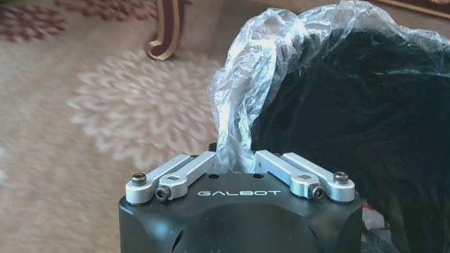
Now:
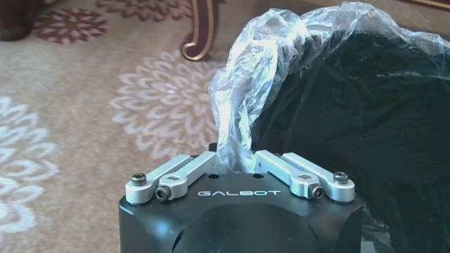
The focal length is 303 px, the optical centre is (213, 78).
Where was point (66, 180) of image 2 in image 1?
[14, 187]
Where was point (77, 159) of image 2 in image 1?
[29, 163]
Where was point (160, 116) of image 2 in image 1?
[123, 116]
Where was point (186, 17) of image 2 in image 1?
[151, 17]
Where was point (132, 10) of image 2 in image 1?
[94, 9]
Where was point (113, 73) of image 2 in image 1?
[72, 72]
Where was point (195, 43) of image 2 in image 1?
[160, 42]
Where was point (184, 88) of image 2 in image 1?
[149, 88]
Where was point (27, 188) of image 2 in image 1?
out of view
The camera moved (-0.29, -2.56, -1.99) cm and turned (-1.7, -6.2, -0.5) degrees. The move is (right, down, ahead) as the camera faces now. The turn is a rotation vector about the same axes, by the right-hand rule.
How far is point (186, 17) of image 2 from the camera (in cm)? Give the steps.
Match in image 1: (151, 17)
Lens distortion: small
Corrected for the turn = (151, 17) rotated by (1.7, 6.2, 0.5) degrees = (185, 8)
Shift in y = 8 - 17 = -9 px, too small to triangulate
Depth ≈ 109.3 cm
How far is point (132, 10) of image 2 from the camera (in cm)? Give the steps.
Match in image 1: (94, 9)
Lens distortion: small
Corrected for the turn = (94, 9) rotated by (1.7, 6.2, 0.5) degrees = (130, 1)
Shift in y = 1 - 10 = -9 px, too small to triangulate
Depth ≈ 107.8 cm
